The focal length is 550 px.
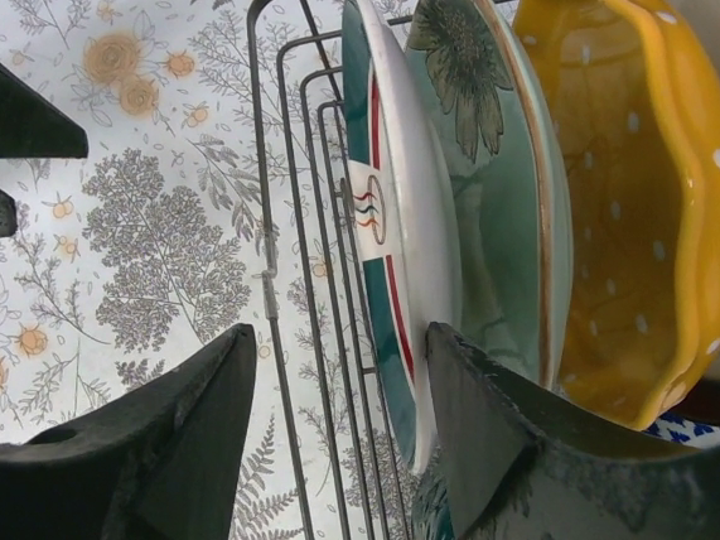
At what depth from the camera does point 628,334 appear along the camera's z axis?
229 mm

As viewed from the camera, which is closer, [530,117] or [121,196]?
[530,117]

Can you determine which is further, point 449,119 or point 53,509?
point 449,119

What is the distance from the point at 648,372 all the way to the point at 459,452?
0.431 ft

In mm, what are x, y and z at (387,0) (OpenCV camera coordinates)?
(20, -195, 393)

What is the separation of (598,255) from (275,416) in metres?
0.208

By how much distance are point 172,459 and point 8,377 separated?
35.3 centimetres

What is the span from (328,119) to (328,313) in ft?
0.444

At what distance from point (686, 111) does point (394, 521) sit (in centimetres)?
26.5

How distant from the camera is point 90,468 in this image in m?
0.054

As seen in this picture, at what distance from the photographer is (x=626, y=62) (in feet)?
0.637

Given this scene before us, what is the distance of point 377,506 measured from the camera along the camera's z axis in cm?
32.3

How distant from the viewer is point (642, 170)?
0.197 m

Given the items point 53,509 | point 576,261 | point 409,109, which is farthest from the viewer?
point 576,261

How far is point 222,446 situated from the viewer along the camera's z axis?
0.107 meters

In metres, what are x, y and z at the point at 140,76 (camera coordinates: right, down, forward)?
(-0.163, -0.143, 0.396)

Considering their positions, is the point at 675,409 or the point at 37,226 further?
the point at 37,226

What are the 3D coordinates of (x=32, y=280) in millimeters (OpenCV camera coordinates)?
(-228, 7, 370)

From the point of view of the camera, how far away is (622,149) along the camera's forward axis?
21.0 cm

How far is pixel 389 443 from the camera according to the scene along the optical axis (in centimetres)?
32.8

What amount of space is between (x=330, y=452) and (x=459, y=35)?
22.1cm

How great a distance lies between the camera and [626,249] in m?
0.220

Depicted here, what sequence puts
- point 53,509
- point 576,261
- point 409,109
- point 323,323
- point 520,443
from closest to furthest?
point 53,509 → point 520,443 → point 409,109 → point 576,261 → point 323,323
